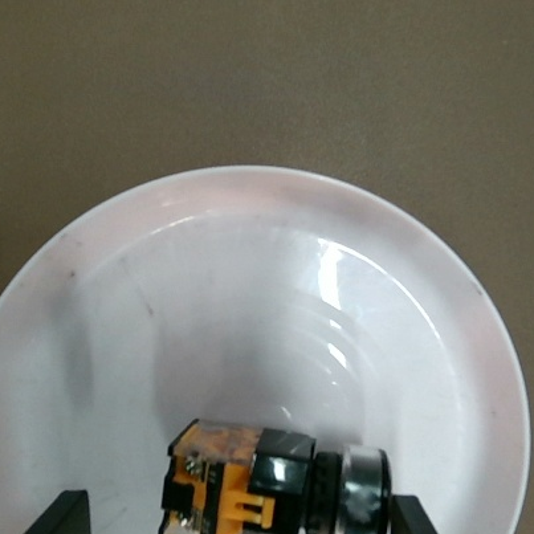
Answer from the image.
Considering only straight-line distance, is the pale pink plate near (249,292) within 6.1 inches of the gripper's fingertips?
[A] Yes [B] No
[A] Yes
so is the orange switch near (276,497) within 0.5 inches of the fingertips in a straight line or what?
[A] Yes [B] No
[B] No
